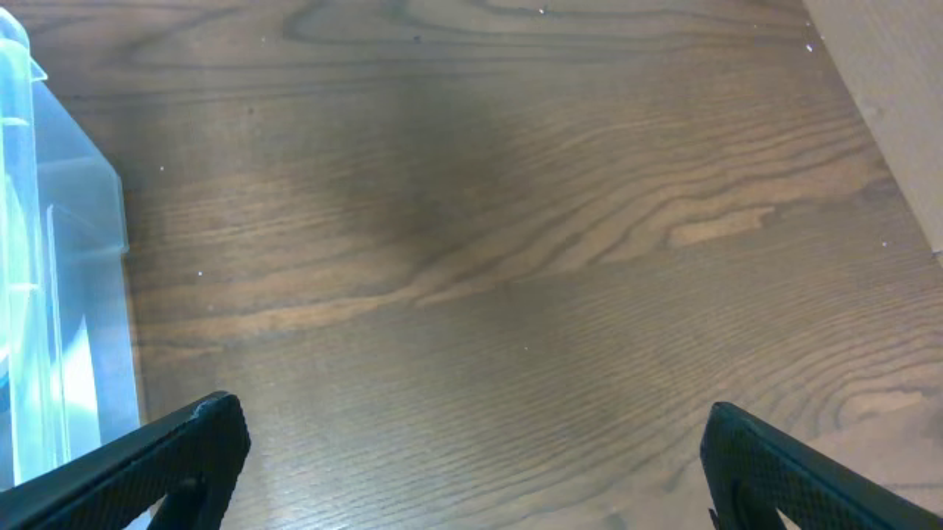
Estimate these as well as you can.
Q: How should I move, left or right, to get my gripper in line with the container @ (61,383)? Answer in JSON.
A: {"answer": "left"}
Q: What is the depth gap between the gripper fingertips and the container, along the approach direction only? Give it in inches. Answer in JSON.
A: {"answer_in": 3.4}
